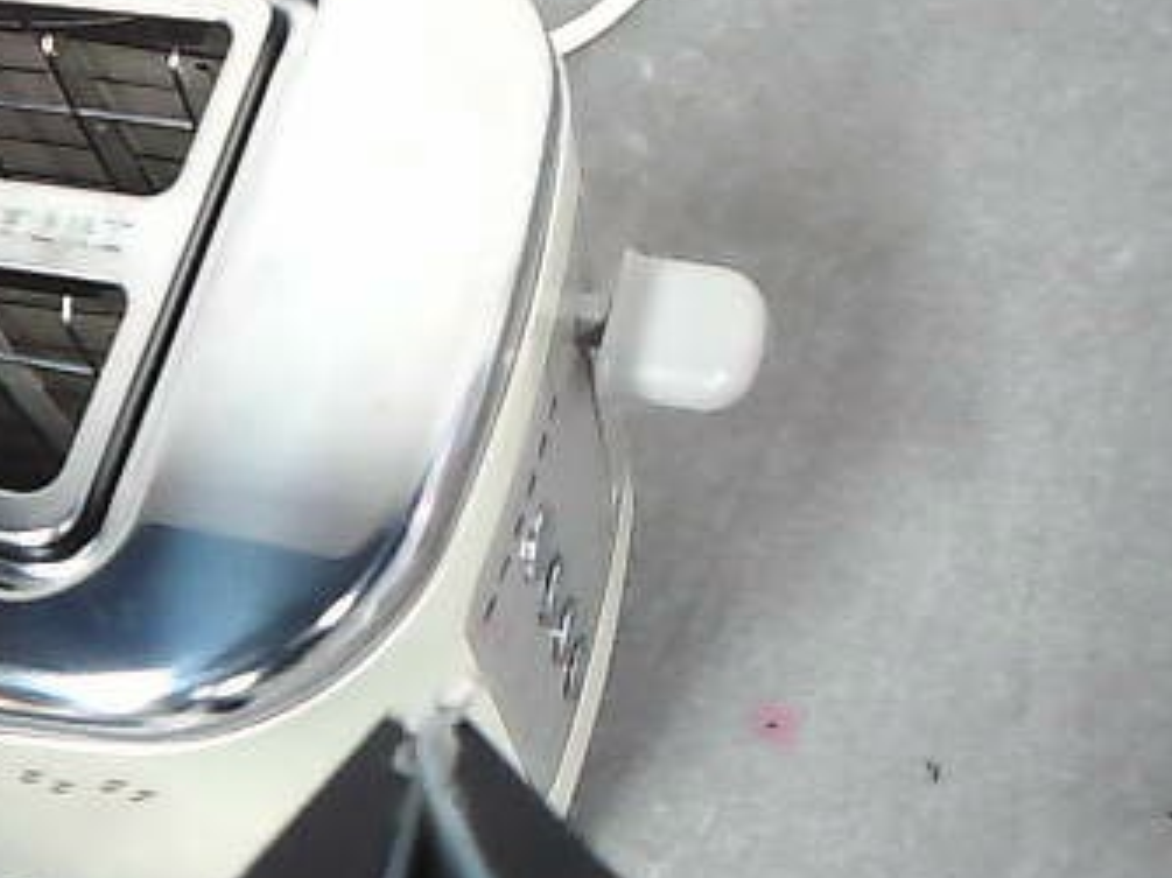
The white lever knob @ x=683, y=341 is roughly one inch across.
